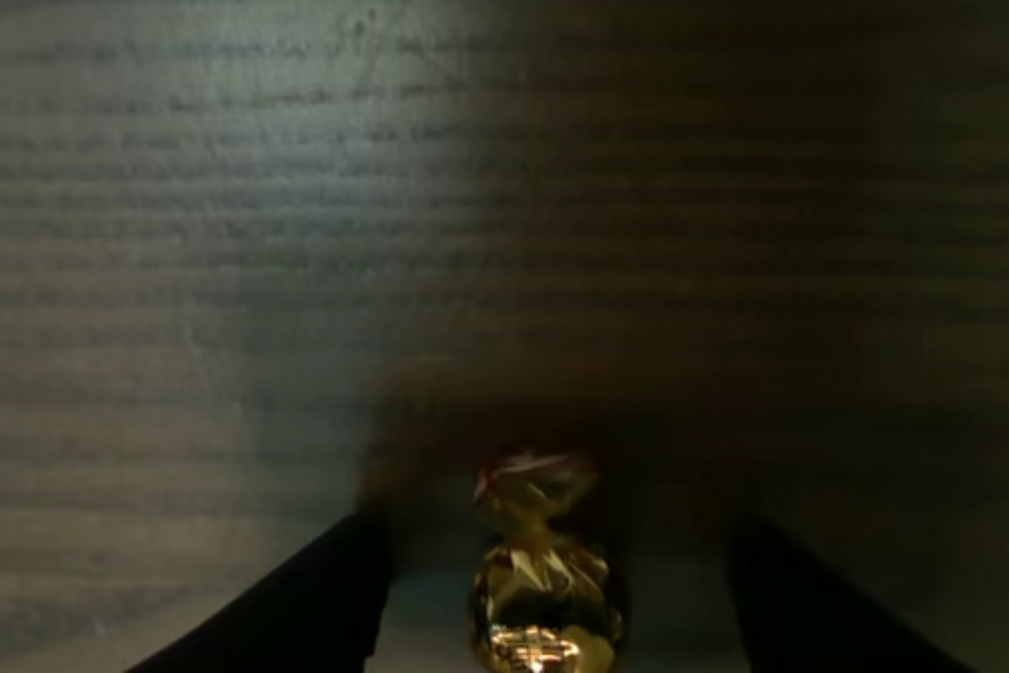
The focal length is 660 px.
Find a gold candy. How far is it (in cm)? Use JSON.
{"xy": [551, 593], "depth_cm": 8.7}
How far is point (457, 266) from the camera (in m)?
0.082
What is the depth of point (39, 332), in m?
0.085
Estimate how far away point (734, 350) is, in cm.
8.6
